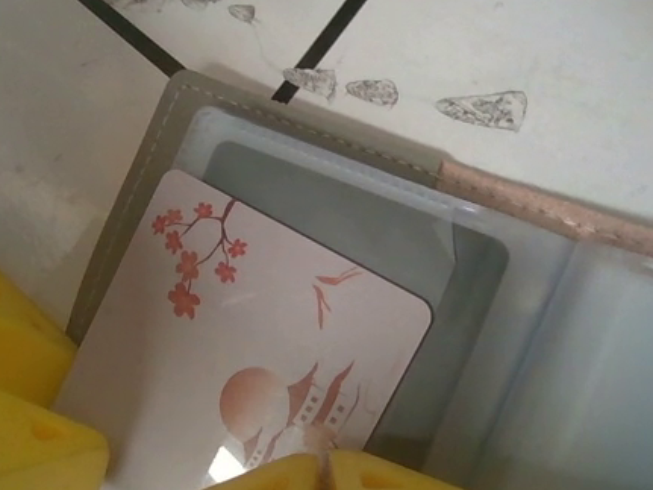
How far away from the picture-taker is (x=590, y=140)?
0.322 feet

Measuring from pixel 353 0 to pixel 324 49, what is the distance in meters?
0.011

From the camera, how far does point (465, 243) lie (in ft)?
0.312

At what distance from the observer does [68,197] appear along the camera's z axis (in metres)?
0.136

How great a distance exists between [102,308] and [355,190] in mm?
53

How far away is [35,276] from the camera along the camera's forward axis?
0.447 feet

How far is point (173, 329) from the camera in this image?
10.5 centimetres

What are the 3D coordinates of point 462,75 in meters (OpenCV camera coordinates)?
(0.024, -0.030, 0.108)

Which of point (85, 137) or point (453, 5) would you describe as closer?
point (453, 5)

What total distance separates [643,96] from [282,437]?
7.9cm

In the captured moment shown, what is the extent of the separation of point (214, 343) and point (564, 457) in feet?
0.194

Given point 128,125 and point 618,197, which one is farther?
point 128,125

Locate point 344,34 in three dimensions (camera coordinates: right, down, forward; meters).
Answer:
(0.003, -0.041, 0.117)

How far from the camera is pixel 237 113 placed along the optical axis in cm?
11.7

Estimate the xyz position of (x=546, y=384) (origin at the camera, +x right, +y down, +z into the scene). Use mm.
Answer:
(35, 22, 94)

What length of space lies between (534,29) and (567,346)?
0.054m

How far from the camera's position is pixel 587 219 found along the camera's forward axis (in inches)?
3.78

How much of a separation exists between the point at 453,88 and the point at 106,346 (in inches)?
3.10

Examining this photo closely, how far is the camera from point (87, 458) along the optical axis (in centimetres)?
9.0

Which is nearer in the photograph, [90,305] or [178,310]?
[178,310]

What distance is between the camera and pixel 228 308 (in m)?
0.102
